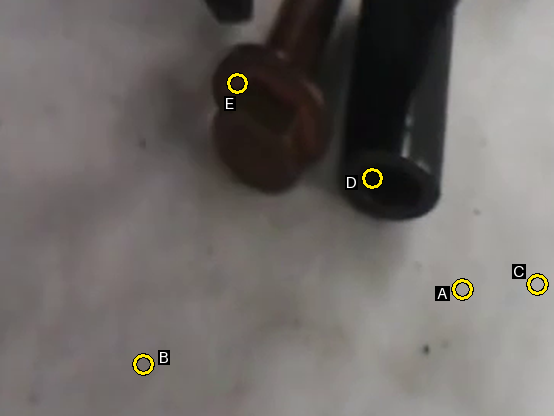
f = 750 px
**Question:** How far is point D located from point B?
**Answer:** approximately 4.0 cm

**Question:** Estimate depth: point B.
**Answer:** approximately 9.9 cm

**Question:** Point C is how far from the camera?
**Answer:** approximately 11.7 cm

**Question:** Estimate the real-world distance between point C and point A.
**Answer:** approximately 1.3 cm

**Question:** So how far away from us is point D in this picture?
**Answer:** approximately 10.8 cm

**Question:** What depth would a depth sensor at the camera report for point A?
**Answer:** approximately 11.4 cm

